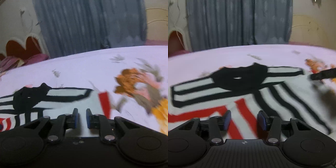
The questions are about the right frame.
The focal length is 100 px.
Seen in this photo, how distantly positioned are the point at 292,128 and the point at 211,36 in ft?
4.860

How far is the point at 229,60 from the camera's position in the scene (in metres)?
0.322

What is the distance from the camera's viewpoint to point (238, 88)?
8.33 inches

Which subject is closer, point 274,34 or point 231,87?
point 231,87

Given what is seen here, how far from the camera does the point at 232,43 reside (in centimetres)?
135.1

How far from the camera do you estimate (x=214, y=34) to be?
119.4cm

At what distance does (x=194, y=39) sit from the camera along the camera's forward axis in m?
1.145

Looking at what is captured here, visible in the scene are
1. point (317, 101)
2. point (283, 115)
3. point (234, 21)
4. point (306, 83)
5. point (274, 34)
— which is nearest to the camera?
point (283, 115)

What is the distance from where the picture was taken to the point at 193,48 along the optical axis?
1215mm

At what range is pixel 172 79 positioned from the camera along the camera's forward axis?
0.232 metres

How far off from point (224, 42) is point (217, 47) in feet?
0.421

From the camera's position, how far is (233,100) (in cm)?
18.5

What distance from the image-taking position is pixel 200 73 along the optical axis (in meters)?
0.262

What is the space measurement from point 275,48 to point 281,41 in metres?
1.193

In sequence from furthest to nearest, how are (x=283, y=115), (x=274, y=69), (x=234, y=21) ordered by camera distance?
(x=234, y=21), (x=274, y=69), (x=283, y=115)

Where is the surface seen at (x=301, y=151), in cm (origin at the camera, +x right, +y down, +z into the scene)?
(3.2, 4.2, 4.4)

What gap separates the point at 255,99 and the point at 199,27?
1.433 meters

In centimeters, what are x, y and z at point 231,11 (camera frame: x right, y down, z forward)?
(-26.2, -102.5, 105.1)

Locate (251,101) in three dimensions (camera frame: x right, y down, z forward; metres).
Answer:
(-0.001, 0.032, 0.179)

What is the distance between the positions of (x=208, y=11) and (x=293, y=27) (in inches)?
53.03

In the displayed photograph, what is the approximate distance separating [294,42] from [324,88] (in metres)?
1.557

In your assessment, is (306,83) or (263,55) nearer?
(306,83)
